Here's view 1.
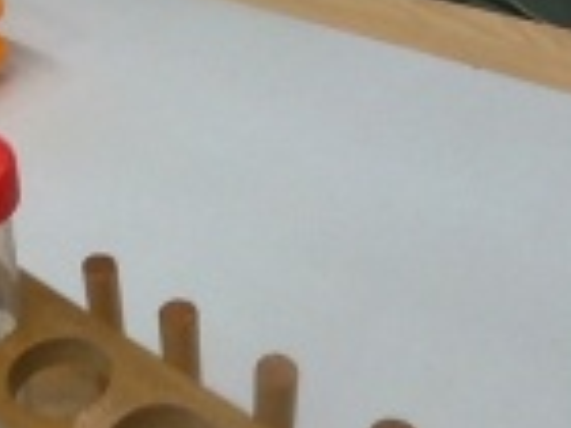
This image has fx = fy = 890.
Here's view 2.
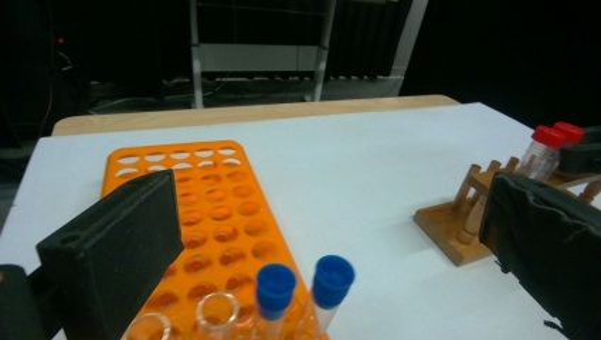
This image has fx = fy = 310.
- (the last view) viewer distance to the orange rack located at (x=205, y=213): 239 mm
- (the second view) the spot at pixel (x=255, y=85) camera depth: 2245 mm
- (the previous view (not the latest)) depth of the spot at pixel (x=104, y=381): 192 mm
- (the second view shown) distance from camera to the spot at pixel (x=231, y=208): 247 mm
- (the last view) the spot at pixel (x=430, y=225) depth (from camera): 317 mm
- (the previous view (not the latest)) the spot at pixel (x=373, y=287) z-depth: 331 mm
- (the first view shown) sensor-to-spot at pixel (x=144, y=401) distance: 179 mm
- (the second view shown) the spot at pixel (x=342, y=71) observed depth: 2537 mm
